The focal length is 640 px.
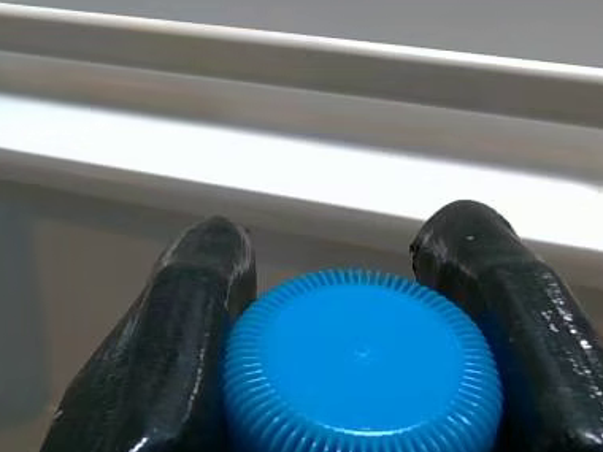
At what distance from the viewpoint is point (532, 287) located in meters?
0.072

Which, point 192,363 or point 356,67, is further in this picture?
point 356,67

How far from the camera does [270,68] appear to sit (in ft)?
0.586

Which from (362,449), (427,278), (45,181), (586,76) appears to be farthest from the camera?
(45,181)

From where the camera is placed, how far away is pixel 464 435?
0.062 metres

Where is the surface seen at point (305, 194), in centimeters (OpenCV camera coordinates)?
(0.1, -0.9, 18.6)

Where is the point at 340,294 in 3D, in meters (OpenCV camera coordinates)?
(0.004, 0.008, 0.074)

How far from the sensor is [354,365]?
66 millimetres

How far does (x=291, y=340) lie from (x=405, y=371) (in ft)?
0.040

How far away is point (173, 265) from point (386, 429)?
1.21 inches

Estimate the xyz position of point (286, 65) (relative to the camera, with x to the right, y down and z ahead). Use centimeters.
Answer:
(-0.4, -4.4, 17.6)

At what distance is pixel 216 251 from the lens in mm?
82

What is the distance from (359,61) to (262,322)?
4.47 inches

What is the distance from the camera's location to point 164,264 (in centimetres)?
7.7

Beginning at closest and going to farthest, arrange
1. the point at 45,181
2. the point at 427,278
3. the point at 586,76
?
1. the point at 427,278
2. the point at 586,76
3. the point at 45,181

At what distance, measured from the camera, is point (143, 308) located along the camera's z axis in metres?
0.070

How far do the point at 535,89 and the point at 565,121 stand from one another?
0.041 feet

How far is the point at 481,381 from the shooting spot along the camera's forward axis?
2.58 inches

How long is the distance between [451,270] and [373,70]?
9.8 centimetres

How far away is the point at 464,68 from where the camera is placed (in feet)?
0.527

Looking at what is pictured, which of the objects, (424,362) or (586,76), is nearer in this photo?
(424,362)

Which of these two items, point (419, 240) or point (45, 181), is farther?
point (45, 181)

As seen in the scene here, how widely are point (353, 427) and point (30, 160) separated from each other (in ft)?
0.606
